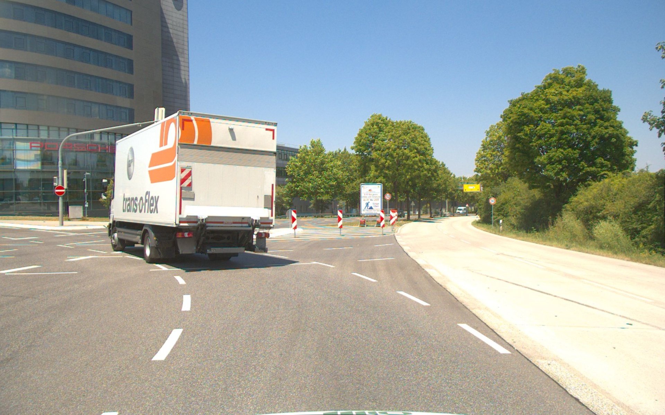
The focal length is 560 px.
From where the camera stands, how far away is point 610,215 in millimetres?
27759

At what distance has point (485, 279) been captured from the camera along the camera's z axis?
488 inches

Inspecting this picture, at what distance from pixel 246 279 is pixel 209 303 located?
9.97ft

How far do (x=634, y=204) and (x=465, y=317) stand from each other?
2158 cm

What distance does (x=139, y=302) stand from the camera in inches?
353

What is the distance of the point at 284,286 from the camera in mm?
10690

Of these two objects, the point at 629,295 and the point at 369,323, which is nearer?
the point at 369,323

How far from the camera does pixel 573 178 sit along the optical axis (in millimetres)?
40289

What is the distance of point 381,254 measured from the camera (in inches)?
757

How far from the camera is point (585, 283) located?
12.2 m

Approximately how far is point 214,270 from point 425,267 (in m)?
5.52

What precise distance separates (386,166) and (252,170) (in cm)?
5732

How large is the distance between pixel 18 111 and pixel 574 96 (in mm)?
64081

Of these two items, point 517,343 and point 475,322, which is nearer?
point 517,343

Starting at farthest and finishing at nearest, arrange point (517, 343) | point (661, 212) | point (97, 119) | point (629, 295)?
point (97, 119) > point (661, 212) > point (629, 295) > point (517, 343)

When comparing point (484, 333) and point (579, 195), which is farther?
point (579, 195)

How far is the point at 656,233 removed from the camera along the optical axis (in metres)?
22.6

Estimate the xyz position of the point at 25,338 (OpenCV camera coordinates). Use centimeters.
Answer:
(-360, 148, 646)

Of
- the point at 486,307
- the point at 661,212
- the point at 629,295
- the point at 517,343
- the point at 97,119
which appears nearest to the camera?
the point at 517,343

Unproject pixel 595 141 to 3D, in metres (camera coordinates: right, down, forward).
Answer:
(17.18, -3.98, 37.31)

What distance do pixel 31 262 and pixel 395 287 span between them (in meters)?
10.5

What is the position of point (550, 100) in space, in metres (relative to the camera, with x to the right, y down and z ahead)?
(14.90, -6.96, 39.30)

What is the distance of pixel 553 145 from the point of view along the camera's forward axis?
38251mm
